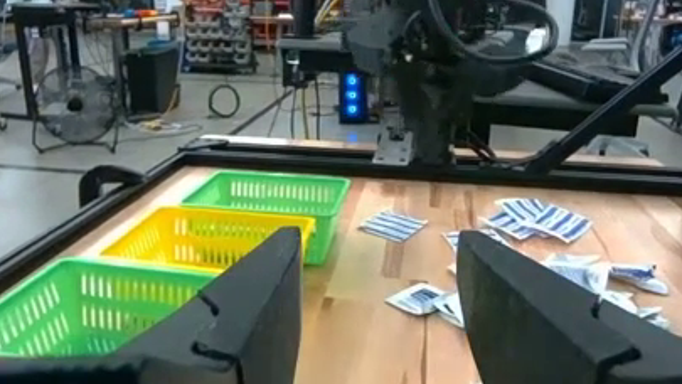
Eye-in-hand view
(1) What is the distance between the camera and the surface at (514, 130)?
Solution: 986 millimeters
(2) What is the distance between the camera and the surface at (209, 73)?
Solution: 4959 millimeters
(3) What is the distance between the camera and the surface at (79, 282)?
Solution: 389 millimeters
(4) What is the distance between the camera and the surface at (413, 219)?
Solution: 607 millimeters
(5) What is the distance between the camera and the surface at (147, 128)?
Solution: 3884 millimeters
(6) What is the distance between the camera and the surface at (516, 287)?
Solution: 82 millimeters
